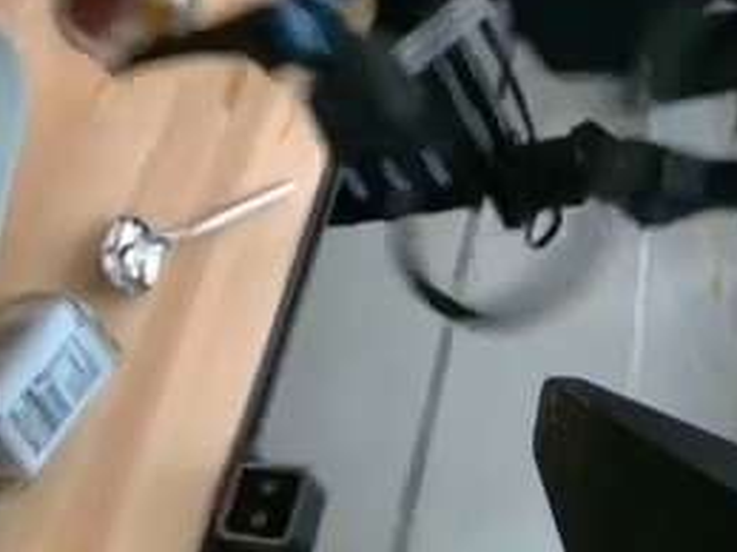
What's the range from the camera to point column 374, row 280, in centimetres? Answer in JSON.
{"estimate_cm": 244.2}
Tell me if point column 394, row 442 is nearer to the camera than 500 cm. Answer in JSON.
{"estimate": true}
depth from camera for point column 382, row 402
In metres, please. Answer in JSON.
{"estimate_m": 2.413}
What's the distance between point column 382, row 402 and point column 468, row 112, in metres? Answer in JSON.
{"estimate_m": 1.646}
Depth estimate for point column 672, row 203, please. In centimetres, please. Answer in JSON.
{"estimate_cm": 80.8}
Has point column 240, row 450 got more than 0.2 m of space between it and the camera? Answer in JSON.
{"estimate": true}
